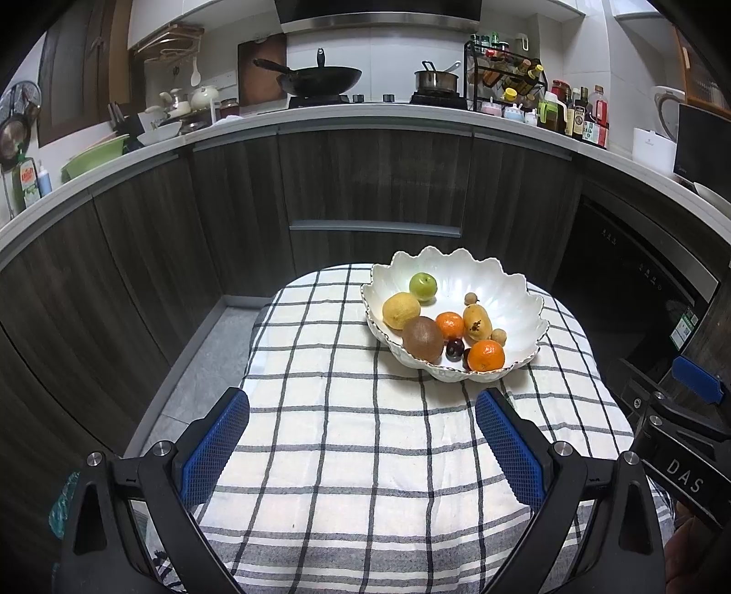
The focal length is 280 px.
what is distance of point (556,145) to the camera
Answer: 61.5 centimeters
Is it point (506,358) or point (371,166) that's farther from the camera?
Answer: Point (371,166)
Work out how far point (163,224) is from the camera's viewpoint.
Answer: 74.7 centimeters
Find the difference in distance from the camera, point (380,128) versus point (377,361).
Answer: 30.6 centimeters
how far point (163,224) from point (556,145)
Answer: 131.3 centimeters
Point (377,361) from point (371,166), distance?
Answer: 64.4 centimeters
What distance is point (140,363) from the camera at?
Answer: 68.9 centimeters
